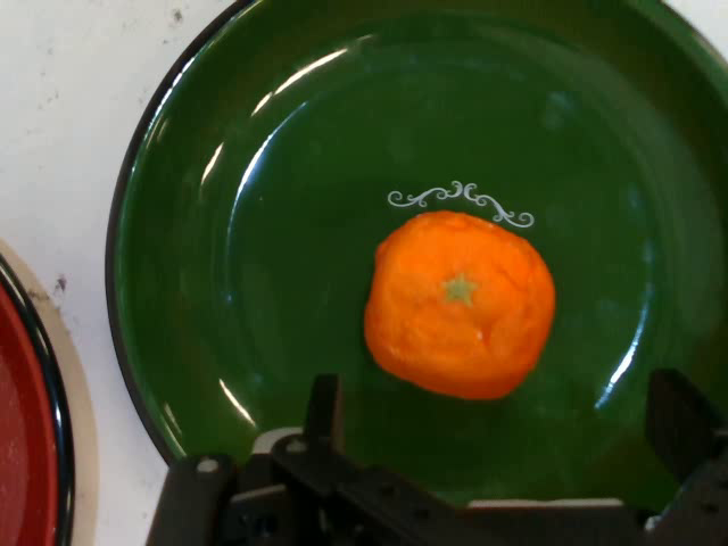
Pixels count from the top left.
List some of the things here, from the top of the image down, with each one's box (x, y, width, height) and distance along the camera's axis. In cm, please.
- green plate: [107, 0, 621, 510], 26.5 cm
- red plate: [0, 257, 73, 289], 24.8 cm

